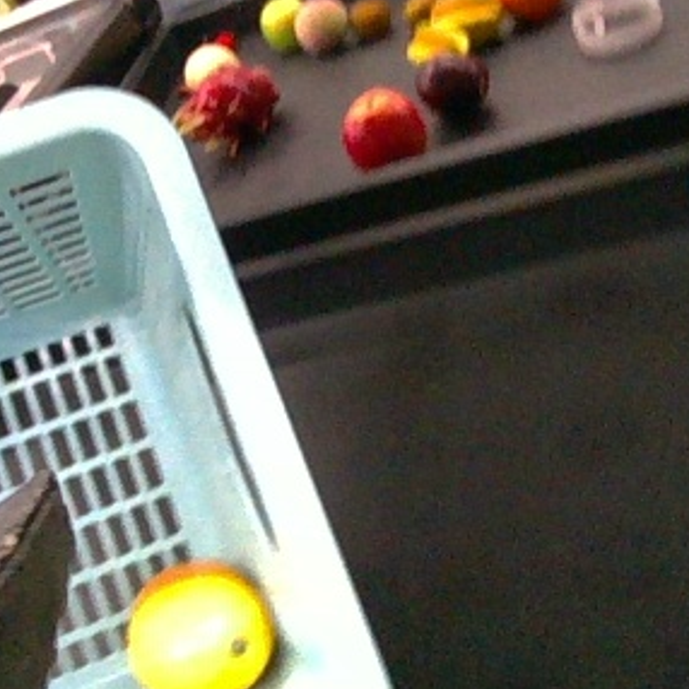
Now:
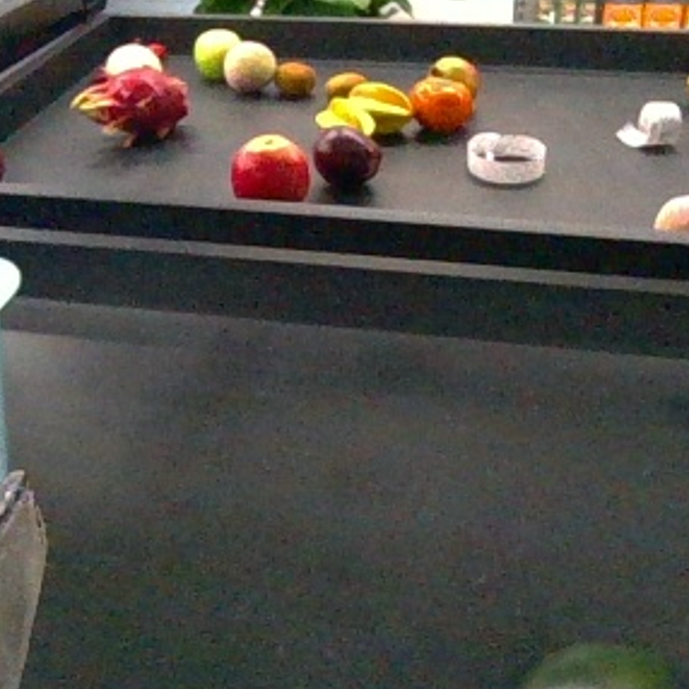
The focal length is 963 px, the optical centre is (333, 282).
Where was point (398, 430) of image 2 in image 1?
[614, 366]
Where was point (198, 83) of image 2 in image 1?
[277, 60]
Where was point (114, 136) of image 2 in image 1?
[218, 148]
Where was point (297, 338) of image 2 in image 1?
[473, 300]
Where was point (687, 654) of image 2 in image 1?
out of view
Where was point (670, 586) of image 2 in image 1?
out of view
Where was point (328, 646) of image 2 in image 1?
[626, 631]
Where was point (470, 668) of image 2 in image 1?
out of view
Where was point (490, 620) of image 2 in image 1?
out of view
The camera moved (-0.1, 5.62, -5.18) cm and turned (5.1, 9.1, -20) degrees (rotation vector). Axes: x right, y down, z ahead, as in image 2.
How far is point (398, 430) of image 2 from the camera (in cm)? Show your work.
Same point in image 1: (614, 366)
Lens distortion: small
Corrected for the turn = (614, 366) rotated by (-5.1, -9.1, 20) degrees = (401, 512)
Shift in y = 512 - 430 = 82 px
Pixels from centre = 512 - 282 = 230 px
Depth = (focal length * move down - pixels from centre * move ahead) / shift = (963 * 5.62 - 230 * (-5.18)) / 82 = (5412.06 - (-1191.4)) / 82 = 6603.46 / 82 = 80.5 cm
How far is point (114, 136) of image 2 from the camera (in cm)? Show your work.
Same point in image 1: (218, 148)
Lens distortion: small
Corrected for the turn = (218, 148) rotated by (-5.1, -9.1, 20) degrees = (103, 172)
Shift in y = 172 - 136 = 36 px
Pixels from centre = 172 - 282 = -110 px
Depth = (focal length * move down - pixels from centre * move ahead) / shift = (963 * 5.62 - (-110) * (-5.18)) / 36 = (5412.06 - 569.8) / 36 = 4842.26 / 36 = 134.5 cm
